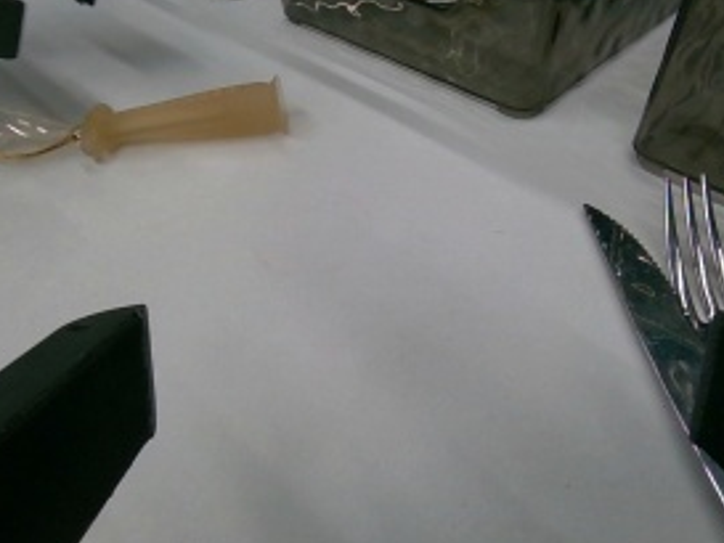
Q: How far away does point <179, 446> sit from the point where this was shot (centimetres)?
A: Close to 14 cm.
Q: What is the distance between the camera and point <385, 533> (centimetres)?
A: 12 cm or so.
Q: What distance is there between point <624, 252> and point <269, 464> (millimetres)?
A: Straight line: 117 mm.
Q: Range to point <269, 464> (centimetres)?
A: Estimated at 14 cm.
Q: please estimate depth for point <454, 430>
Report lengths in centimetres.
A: Estimated at 14 cm.
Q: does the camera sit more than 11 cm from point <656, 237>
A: yep
